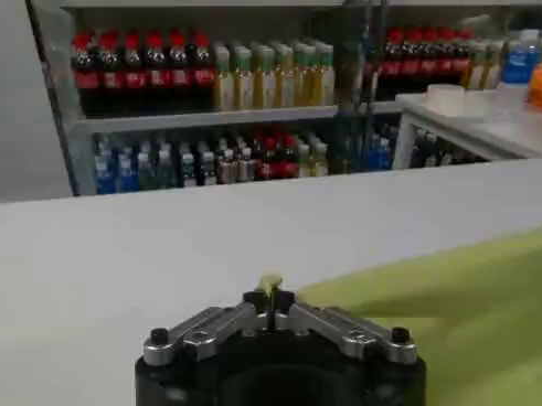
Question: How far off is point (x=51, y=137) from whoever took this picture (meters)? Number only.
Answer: 1.65

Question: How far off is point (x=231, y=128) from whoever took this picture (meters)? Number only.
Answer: 1.47

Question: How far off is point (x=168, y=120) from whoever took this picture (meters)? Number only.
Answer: 1.17

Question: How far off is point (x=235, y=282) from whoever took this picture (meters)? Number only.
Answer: 0.37

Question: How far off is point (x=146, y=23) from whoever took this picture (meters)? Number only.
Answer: 1.31

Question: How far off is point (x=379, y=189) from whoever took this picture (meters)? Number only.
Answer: 0.58

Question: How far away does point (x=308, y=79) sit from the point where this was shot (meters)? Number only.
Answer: 1.28

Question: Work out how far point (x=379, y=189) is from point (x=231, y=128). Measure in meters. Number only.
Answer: 0.99

